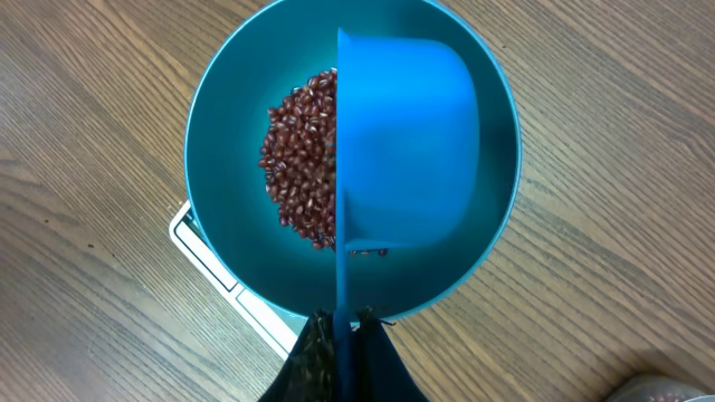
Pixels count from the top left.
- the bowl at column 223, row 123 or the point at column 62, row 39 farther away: The point at column 62, row 39.
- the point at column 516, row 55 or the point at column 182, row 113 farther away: The point at column 182, row 113.
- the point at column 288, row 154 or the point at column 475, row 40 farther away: The point at column 288, row 154.
